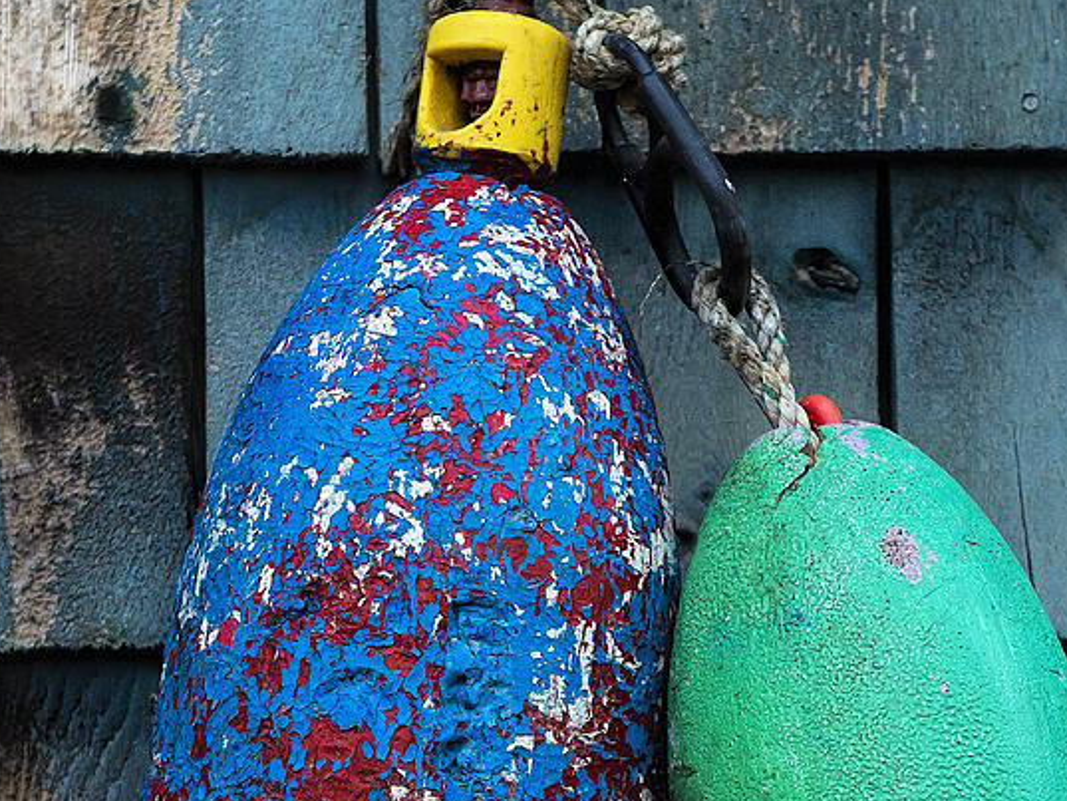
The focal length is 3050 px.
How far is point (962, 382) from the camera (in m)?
0.976
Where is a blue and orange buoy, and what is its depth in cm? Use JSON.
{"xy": [406, 774], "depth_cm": 83.1}
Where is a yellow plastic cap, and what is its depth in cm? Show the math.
Pixel: (513, 92)
Endpoints: (434, 22), (559, 161)
Apparent size = sqrt((559 - 434)^2 + (161 - 22)^2) = 187 px
Real size: about 5.4 cm
Depth = focal length * real size / apparent size = 3050 * 5.4 / 187 = 88.1 cm
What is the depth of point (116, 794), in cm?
95.5
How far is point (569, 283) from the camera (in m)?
0.873
